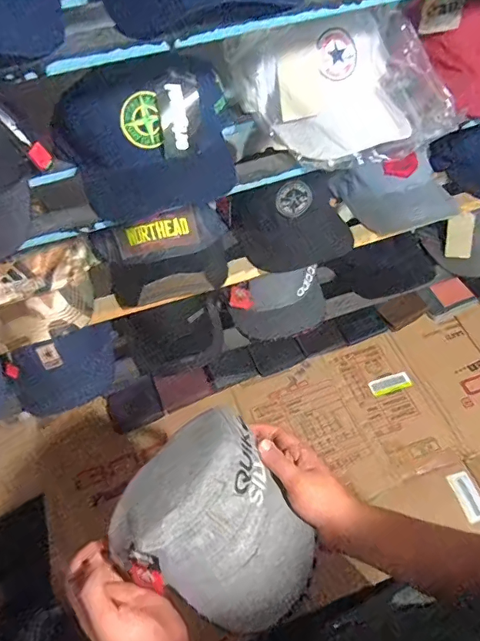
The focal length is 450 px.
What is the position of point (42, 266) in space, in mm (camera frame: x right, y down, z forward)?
(-265, -73, 597)

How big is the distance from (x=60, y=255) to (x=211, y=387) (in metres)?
0.50

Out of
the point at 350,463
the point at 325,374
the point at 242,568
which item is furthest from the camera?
the point at 325,374

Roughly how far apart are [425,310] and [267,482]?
724mm

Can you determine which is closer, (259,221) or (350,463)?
(259,221)

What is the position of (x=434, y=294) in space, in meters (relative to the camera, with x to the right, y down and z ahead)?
(0.470, -0.062, 1.081)

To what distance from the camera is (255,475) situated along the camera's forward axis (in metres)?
0.49

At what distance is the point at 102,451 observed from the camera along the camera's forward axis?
95.5cm

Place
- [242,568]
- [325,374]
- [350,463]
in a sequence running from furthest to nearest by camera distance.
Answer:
[325,374]
[350,463]
[242,568]

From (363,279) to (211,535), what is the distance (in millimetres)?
585

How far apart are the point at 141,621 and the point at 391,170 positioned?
665 millimetres

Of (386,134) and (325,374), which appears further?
(325,374)

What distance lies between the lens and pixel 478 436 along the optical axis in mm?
915

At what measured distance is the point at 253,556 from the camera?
0.46 metres

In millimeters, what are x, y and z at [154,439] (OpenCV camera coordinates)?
(-184, 255, 963)

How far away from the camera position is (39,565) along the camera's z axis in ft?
2.69

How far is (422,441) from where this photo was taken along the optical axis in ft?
3.02

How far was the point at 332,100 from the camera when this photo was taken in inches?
19.69

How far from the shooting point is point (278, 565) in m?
0.46

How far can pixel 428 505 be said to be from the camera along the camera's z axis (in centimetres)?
85.3

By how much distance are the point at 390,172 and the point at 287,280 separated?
0.26 metres

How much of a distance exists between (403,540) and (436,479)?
0.48 m

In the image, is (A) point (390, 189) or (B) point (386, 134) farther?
(A) point (390, 189)
